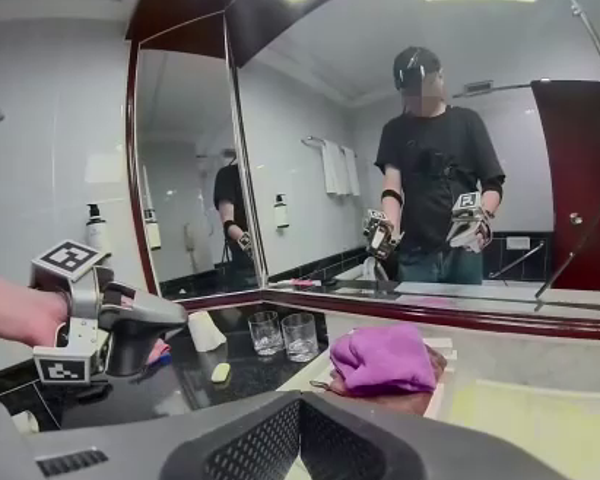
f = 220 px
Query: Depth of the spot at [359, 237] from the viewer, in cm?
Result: Roughly 180 centimetres.
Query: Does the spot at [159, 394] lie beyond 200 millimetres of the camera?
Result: yes
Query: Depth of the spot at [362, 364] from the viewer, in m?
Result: Roughly 0.27 metres from the viewpoint.
